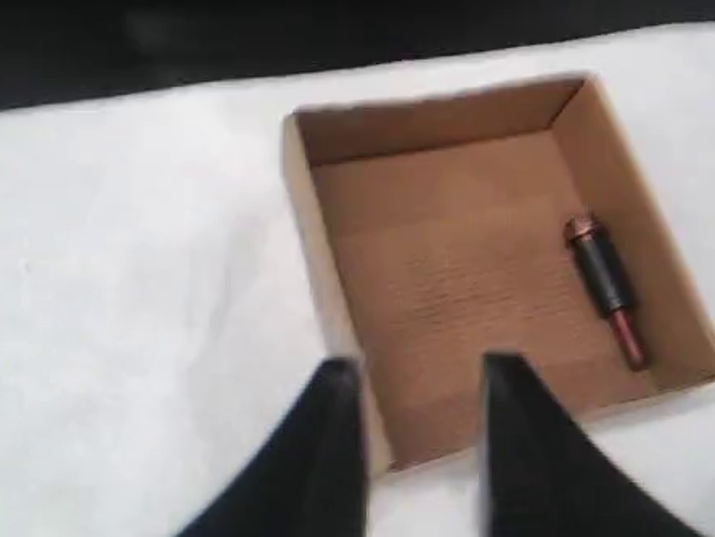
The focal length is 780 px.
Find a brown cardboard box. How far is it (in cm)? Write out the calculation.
Position in the image: (434, 203)
Opposite edges: (315, 299), (655, 203)
Size in pixels = sqrt((655 - 315)^2 + (299 - 203)^2) = 353 px
Real size ≈ 14.6 cm
Depth = focal length * real size / size in pixels = 780 * 14.6 / 353 = 32.3 cm
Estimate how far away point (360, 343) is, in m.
0.32
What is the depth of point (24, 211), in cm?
32.0
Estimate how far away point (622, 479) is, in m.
0.08
